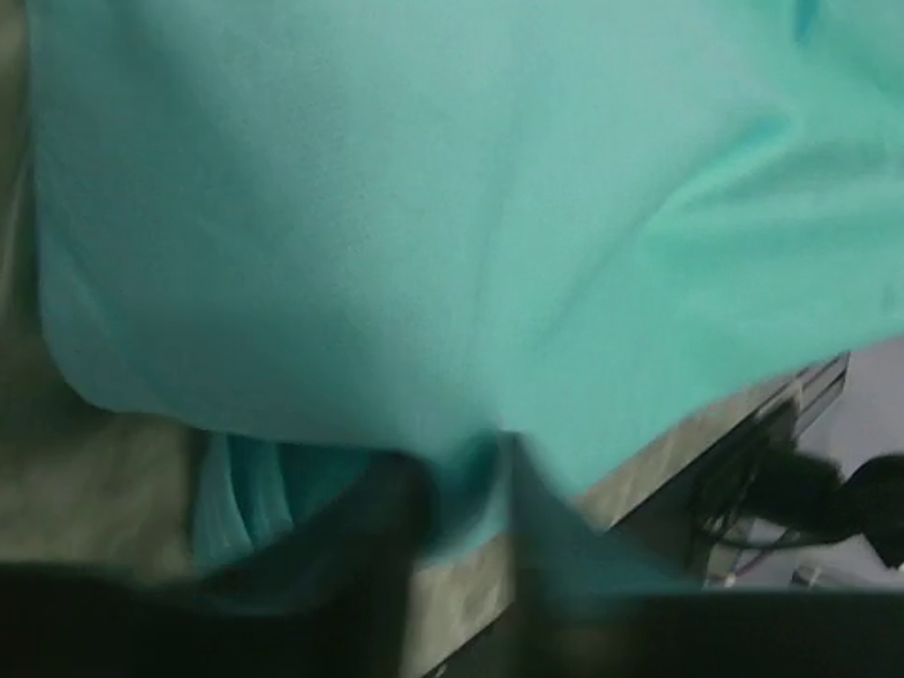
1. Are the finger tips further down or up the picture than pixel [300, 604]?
In the picture, the finger tips appear further up.
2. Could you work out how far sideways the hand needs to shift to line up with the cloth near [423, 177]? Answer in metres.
I'd say 0.012 meters to the left.
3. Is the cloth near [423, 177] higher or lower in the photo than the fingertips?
In the photo, the cloth near [423, 177] appears higher than the fingertips.
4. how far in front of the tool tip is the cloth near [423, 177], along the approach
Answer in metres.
0.067 meters ahead.
